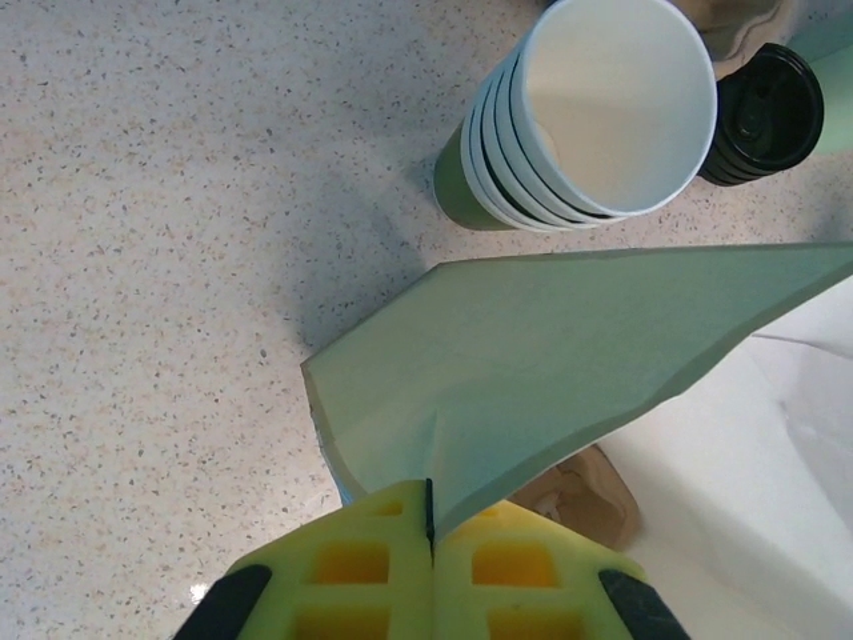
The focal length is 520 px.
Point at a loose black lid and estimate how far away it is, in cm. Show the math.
Location: (767, 114)
Edges: (754, 179), (782, 46)
Apparent span = √((782 − 754)² + (179 − 46)²) = 136 px
Actual span ≈ 9.3 cm
Distance = focal length × actual span ÷ apparent span = 520 × 9.3 ÷ 136 = 35.6 cm
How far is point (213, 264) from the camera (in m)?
0.325
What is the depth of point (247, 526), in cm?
33.7
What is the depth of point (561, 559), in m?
0.065
